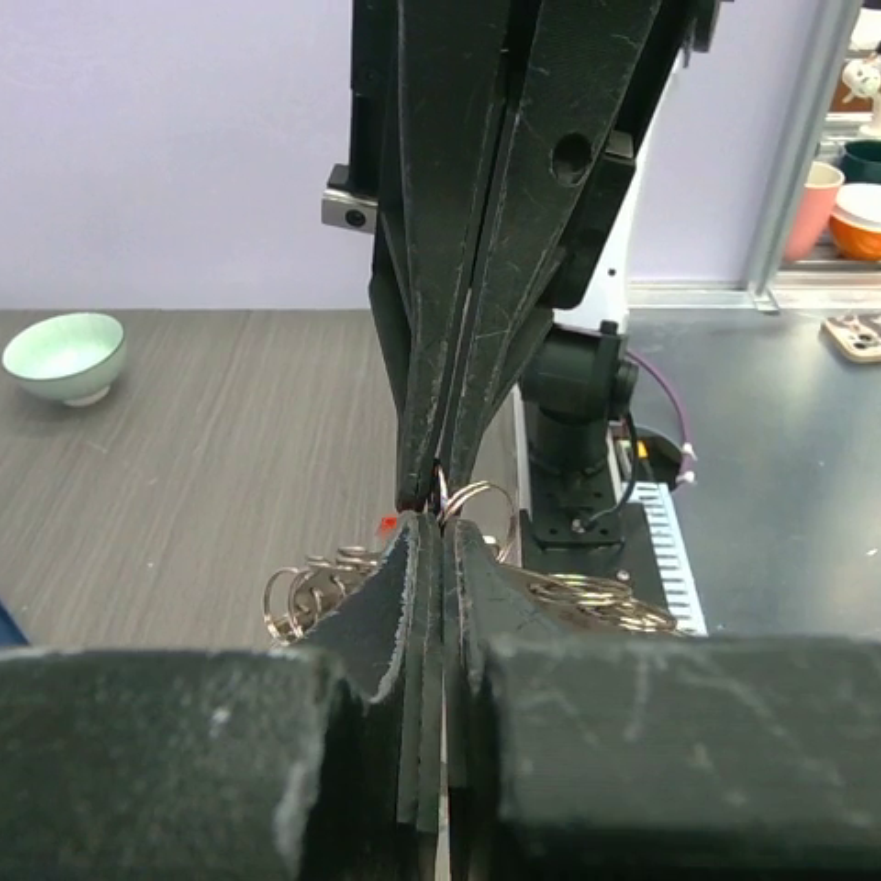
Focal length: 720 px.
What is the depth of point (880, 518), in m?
0.58
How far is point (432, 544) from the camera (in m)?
0.12
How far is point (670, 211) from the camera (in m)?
0.80
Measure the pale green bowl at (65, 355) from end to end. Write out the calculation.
True span: about 11.0 cm
Opposite edges: (0, 359), (125, 359)
Span in pixels = 125 - 0 = 125 px
